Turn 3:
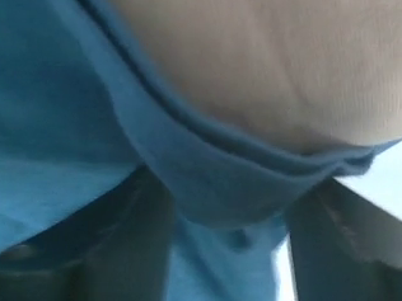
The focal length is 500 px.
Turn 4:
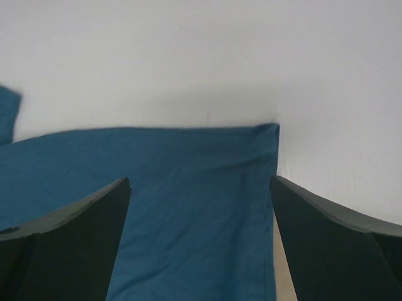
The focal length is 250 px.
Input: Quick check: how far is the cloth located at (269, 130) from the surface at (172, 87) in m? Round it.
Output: 0.15 m
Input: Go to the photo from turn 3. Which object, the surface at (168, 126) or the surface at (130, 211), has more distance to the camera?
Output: the surface at (168, 126)
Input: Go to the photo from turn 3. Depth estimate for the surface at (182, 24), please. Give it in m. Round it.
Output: 0.10 m
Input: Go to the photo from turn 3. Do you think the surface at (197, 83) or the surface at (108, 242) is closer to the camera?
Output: the surface at (108, 242)
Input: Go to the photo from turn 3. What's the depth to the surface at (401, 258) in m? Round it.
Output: 0.06 m
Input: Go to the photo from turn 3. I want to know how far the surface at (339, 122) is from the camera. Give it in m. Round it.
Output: 0.11 m
